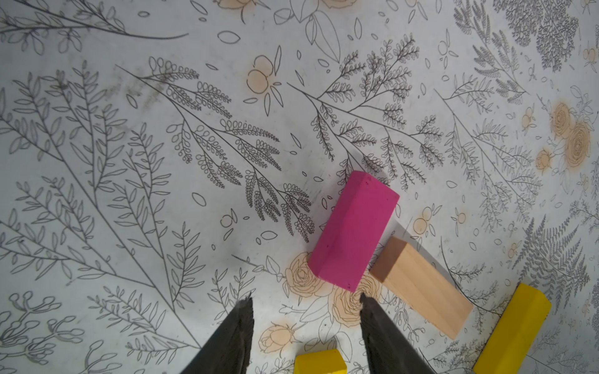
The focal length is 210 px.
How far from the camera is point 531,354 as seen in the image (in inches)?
8.86

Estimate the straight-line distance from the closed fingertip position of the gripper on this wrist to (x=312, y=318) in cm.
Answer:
4.5

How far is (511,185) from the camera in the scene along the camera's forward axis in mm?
180

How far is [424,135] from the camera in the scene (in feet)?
0.469

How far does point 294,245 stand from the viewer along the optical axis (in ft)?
0.400

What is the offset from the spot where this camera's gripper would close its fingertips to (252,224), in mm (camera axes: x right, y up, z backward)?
(-26, 32, -17)

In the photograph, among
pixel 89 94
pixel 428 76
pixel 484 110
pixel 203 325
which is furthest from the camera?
pixel 484 110

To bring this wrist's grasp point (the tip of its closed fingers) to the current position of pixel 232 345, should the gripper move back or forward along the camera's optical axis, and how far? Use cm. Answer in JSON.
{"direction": "back", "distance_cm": 2.2}

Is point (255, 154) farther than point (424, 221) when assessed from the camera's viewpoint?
No

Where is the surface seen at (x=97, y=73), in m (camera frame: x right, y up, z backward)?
(-0.082, 0.043, -0.085)

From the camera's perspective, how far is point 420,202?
14.9 cm

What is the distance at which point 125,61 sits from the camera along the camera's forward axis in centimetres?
8.7

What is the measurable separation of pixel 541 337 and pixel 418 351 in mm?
181

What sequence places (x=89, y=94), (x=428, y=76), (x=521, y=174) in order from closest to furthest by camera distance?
(x=89, y=94), (x=428, y=76), (x=521, y=174)

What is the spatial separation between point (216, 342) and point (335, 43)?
0.138 m

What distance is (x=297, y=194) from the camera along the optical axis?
0.390 ft

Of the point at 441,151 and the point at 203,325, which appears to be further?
the point at 441,151

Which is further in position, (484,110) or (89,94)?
(484,110)

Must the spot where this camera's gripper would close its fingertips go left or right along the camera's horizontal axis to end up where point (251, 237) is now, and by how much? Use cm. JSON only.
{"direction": "left", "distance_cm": 2.7}

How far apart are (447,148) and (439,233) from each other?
5.9 centimetres

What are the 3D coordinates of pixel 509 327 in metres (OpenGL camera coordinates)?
(0.189, -0.119, -0.190)

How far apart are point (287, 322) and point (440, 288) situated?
0.107 meters

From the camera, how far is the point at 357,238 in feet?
0.389

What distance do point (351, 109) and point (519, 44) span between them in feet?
0.514

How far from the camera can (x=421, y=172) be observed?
14.6cm

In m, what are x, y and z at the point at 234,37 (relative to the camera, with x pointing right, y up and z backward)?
(-0.031, 0.066, -0.099)
